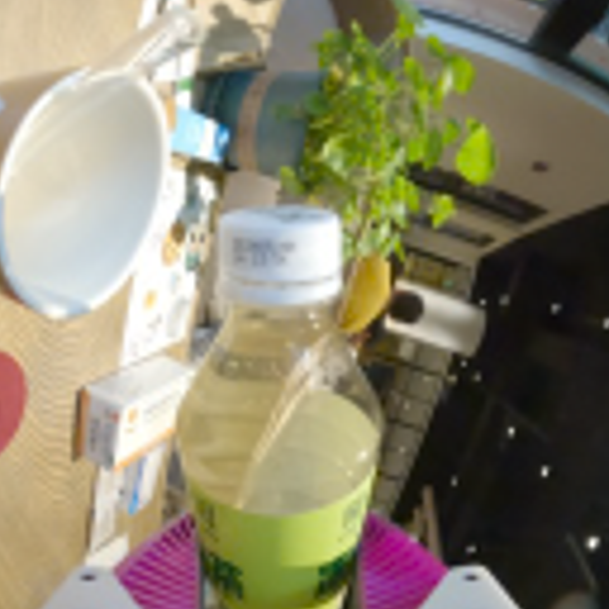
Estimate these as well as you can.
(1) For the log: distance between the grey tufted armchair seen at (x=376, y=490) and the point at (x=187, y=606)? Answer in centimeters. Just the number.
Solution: Grey tufted armchair not found
(2) Report the depth value at the point at (x=525, y=292). Answer in centimeters. Just the number.
Solution: 420.5
(3) The point at (x=245, y=392) and the point at (x=54, y=249): which of them is farther from the lens?
Solution: point at (x=54, y=249)
